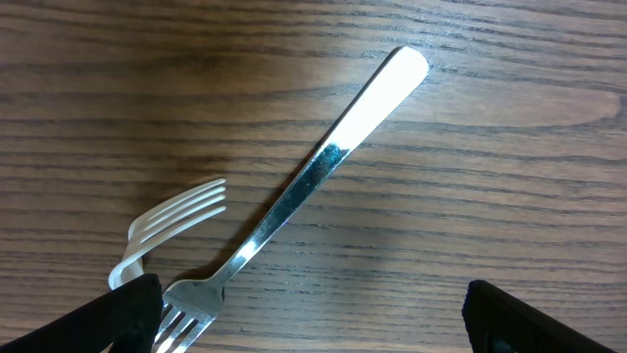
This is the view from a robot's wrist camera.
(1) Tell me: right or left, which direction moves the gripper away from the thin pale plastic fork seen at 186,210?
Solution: right
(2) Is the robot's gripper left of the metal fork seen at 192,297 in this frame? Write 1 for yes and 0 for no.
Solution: 0
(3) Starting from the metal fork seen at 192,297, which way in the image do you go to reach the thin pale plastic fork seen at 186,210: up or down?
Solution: up
